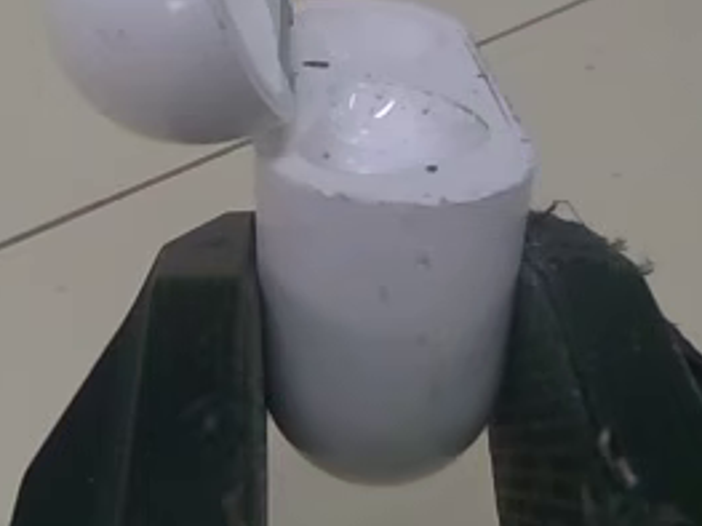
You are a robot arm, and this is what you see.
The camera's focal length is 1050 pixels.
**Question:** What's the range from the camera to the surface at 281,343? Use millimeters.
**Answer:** Looks like 81 millimeters.

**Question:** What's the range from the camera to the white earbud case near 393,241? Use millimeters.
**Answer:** Looks like 72 millimeters.

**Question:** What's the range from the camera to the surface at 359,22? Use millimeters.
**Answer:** Looks like 81 millimeters.

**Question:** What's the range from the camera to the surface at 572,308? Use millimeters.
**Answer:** Looks like 75 millimeters.

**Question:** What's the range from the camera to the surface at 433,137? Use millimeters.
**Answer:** Looks like 74 millimeters.

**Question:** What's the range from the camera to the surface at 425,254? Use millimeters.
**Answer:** Looks like 72 millimeters.

